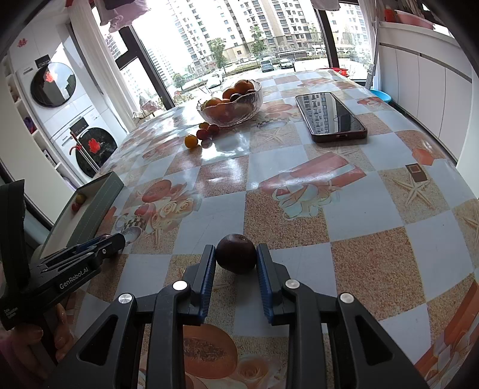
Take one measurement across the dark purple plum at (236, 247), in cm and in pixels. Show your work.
True size: about 2.7 cm
Endpoints: (236, 233), (236, 274)
Apparent size = 274 - 233 = 41 px
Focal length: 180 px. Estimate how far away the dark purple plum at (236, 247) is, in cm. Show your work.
Depth = focal length * true size / apparent size = 180 * 2.7 / 41 = 11.9 cm
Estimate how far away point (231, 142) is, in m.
0.26
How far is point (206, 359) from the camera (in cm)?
8.8
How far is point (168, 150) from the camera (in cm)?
32.4
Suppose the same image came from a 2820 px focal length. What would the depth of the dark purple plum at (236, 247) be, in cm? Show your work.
Depth = focal length * true size / apparent size = 2820 * 2.7 / 41 = 185.7 cm
